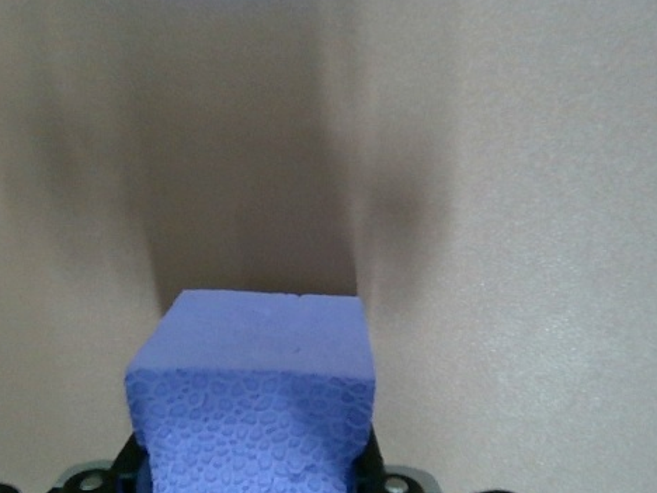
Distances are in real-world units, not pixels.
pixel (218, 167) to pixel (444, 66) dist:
75 mm.
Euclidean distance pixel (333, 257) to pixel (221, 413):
69 mm.
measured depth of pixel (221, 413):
127 mm.
